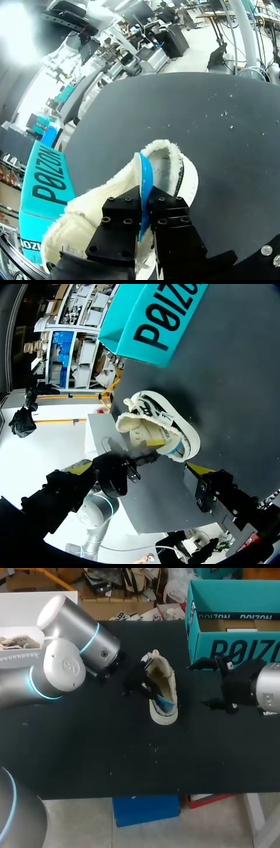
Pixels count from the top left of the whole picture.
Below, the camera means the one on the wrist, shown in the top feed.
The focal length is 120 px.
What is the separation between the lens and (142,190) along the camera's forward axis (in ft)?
0.31

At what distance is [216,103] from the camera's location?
161mm

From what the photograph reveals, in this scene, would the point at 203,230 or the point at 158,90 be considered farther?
the point at 158,90

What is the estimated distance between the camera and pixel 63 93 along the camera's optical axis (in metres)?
2.11

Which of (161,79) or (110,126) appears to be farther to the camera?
(110,126)

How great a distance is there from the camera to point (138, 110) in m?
0.27

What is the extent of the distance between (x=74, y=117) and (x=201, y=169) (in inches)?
45.12

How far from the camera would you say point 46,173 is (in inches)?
10.79

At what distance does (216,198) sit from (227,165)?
0.04 metres

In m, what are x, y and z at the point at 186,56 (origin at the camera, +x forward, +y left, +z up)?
(1.552, -0.727, 1.349)

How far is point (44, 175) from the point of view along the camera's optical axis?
0.826ft

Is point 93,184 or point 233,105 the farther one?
point 93,184

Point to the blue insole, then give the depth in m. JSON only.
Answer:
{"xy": [144, 175], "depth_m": 0.104}

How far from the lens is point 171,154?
0.12 m

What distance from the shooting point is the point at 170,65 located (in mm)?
1665

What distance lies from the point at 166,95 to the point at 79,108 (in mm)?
1014

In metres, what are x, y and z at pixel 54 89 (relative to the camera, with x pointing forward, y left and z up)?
(3.498, 3.204, 1.922)

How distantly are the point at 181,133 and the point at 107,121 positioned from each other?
0.23m

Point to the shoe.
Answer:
[89,204]
